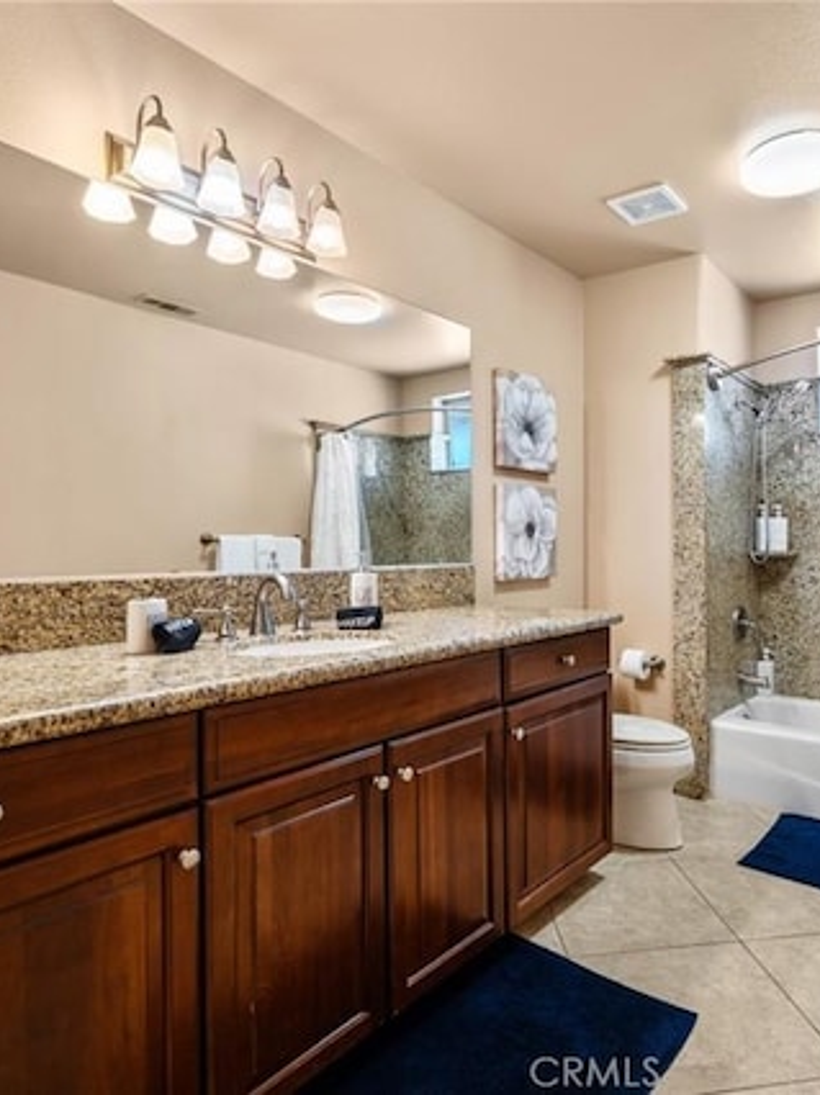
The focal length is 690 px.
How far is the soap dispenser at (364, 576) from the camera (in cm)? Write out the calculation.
Opposite edges: (363, 552), (364, 607)
True span ≈ 16.6 cm
Apparent span = √((364 - 363)² + (607 - 552)²) = 55 px
Depth = focal length × true span / apparent span = 690 × 16.6 / 55 = 208.3 cm
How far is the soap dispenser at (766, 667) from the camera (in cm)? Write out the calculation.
Opposite edges: (765, 645), (765, 695)
True span ≈ 24.9 cm
Apparent span = 695 - 645 = 50 px
Depth = focal length × true span / apparent span = 690 × 24.9 / 50 = 343.6 cm
